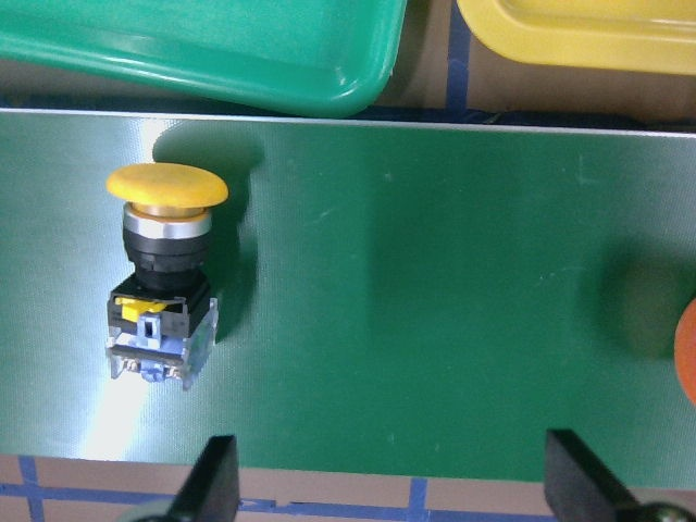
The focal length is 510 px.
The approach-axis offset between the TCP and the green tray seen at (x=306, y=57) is 3.7 in.
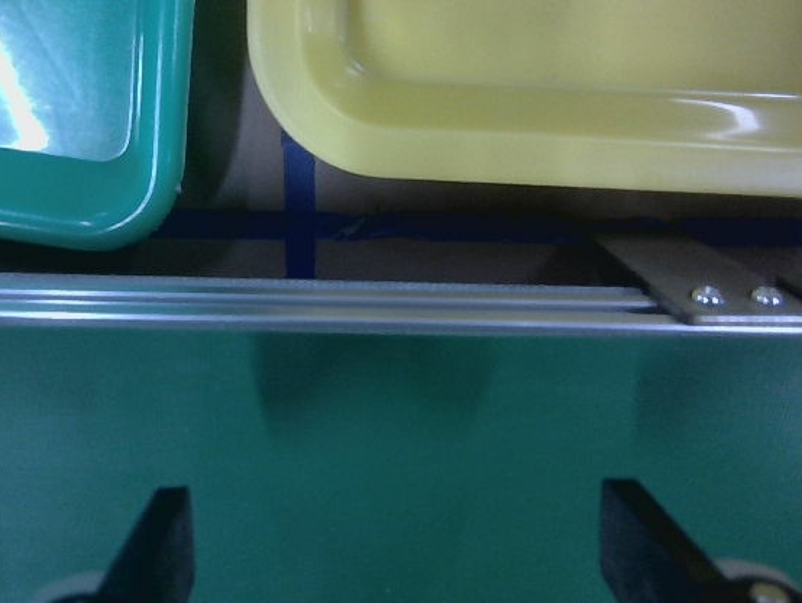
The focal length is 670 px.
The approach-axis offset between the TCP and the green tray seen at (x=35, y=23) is 2.0 in.
